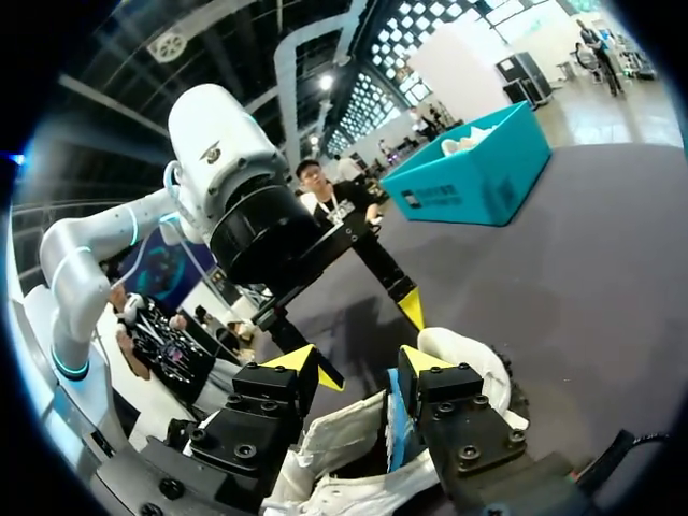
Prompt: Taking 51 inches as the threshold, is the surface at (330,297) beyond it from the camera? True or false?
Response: false

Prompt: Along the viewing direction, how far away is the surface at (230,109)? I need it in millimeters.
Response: roughly 165 millimeters

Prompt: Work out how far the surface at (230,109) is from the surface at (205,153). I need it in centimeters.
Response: roughly 6.6 centimeters

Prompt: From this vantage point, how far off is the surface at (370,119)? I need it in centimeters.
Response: roughly 614.3 centimeters

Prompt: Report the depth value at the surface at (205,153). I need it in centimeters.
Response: roughly 14.7 centimeters

